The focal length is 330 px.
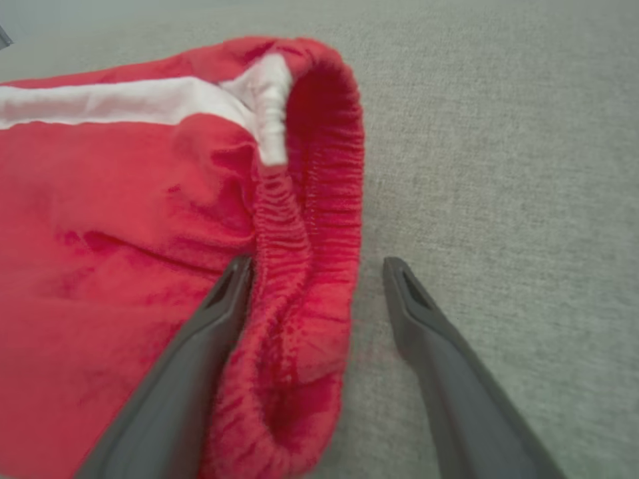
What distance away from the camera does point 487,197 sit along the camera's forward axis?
0.370 feet

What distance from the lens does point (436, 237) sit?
4.22 inches

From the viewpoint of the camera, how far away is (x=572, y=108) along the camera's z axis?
0.433 ft

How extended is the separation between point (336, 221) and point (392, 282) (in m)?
0.024

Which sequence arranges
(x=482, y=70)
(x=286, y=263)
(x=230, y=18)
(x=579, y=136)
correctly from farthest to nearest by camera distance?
(x=230, y=18), (x=482, y=70), (x=579, y=136), (x=286, y=263)

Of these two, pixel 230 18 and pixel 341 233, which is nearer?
pixel 341 233

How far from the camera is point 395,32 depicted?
19.4 cm

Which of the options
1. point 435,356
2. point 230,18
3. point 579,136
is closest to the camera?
point 435,356

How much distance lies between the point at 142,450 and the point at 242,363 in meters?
0.027

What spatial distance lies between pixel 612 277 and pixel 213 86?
5.33 inches

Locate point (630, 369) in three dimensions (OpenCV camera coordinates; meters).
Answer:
(0.075, 0.032, 0.079)

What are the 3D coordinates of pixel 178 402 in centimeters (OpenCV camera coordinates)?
(-2.7, 3.1, 6.2)

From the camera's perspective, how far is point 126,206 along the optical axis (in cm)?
11.4

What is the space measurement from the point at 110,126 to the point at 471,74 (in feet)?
0.544

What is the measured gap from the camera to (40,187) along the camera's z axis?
0.133 metres

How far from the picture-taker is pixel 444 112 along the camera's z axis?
0.462 ft

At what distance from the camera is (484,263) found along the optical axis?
0.100 m

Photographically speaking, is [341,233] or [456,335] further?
[341,233]

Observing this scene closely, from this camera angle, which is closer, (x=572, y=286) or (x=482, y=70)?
(x=572, y=286)

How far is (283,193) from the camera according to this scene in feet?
0.286

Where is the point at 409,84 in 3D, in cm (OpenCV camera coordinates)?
(4.3, -7.4, 15.7)

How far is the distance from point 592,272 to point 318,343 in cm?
8.0

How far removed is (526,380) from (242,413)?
6.9 cm
